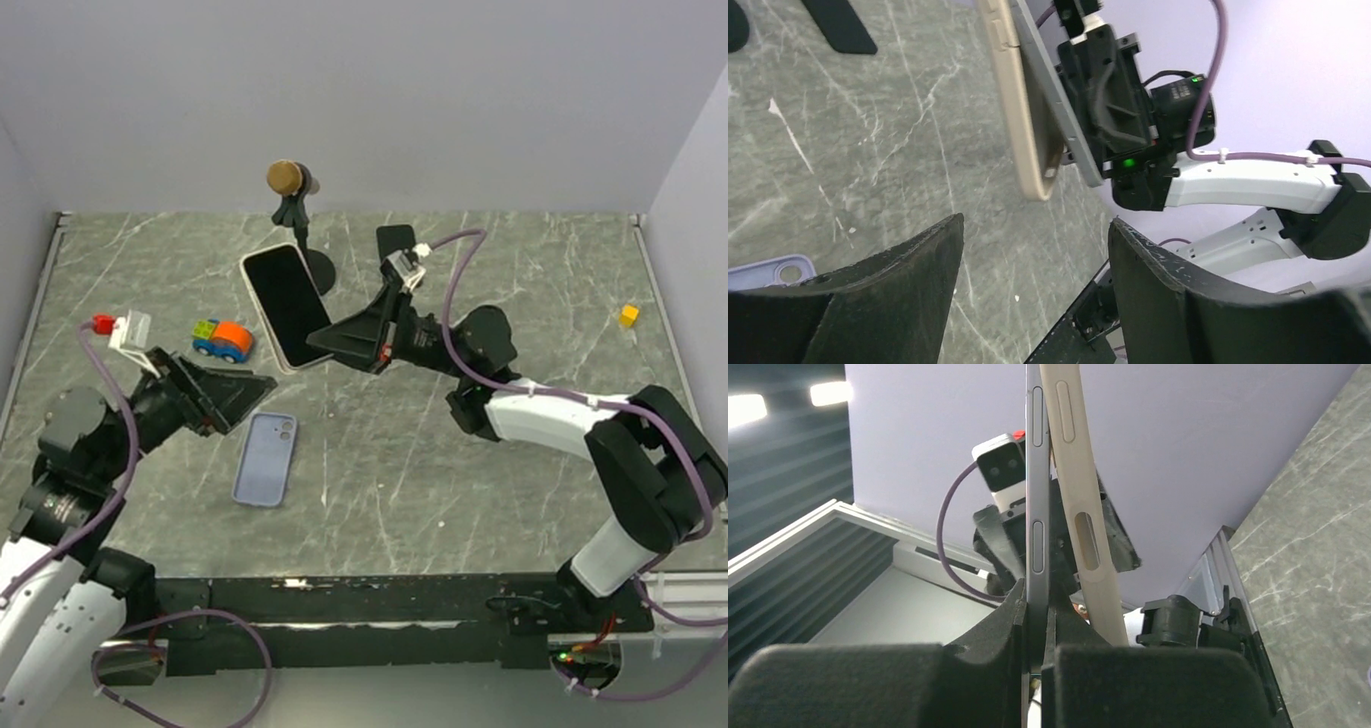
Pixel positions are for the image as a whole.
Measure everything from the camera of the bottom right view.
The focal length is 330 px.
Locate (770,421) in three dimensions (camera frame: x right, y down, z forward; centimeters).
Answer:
(-170.5, -73.6, 194.4)

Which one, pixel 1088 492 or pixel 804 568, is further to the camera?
pixel 804 568

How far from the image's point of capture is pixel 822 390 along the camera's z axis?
2078 mm

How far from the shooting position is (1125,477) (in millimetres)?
669

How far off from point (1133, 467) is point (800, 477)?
8.259 ft

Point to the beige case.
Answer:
(1076, 500)

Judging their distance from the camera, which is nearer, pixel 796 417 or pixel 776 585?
pixel 796 417

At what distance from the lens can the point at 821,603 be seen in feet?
9.145

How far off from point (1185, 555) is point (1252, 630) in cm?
28.0

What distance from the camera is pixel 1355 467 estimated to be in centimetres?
40.1

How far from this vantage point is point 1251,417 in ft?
1.820

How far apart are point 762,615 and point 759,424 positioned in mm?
1308

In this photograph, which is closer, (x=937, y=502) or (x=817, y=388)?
(x=937, y=502)

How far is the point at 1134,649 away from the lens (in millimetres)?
34

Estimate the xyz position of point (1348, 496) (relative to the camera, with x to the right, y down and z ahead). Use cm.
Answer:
(35.5, -5.8, 39.4)

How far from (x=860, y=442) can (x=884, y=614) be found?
9.220ft

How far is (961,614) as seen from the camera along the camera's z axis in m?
3.336

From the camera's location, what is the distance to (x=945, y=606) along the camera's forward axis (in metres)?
3.368
